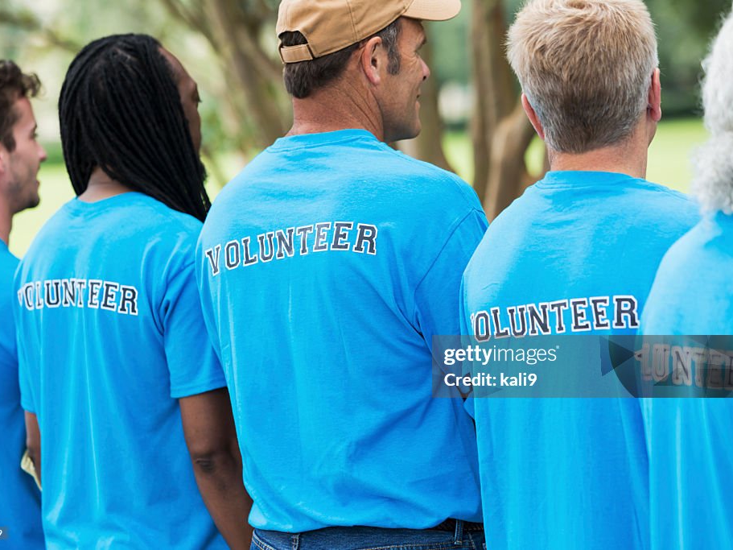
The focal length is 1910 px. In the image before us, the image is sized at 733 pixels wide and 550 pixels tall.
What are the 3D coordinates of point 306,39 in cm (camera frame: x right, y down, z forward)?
(-14, -54, 439)

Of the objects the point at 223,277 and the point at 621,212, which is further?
the point at 223,277

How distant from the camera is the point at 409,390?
4.12 metres

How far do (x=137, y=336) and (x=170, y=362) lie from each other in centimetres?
11

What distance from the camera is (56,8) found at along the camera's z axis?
1762 centimetres

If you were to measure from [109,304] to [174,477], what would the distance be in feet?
1.69

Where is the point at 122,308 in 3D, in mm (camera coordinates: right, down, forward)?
(-615, 85, 4827)

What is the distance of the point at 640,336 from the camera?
135 inches

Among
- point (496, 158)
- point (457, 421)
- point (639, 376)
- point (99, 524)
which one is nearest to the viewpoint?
point (639, 376)

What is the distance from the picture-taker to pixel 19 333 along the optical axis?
5.28 m

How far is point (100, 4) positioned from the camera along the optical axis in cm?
1786

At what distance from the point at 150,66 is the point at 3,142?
32.9 inches

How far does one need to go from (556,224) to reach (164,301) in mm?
1460

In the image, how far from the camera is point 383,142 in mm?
4598

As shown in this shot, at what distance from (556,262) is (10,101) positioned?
2.87 meters

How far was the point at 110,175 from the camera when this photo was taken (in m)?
5.19

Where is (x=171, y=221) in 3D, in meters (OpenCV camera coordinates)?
(-0.51, -0.14, 4.99)

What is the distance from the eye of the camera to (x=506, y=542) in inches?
151

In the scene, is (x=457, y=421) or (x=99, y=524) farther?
(x=99, y=524)

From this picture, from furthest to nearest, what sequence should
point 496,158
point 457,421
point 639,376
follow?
1. point 496,158
2. point 457,421
3. point 639,376

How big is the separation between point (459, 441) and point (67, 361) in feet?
4.31

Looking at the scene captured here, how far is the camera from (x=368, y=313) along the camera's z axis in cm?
407

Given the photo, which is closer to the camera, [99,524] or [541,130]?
[541,130]
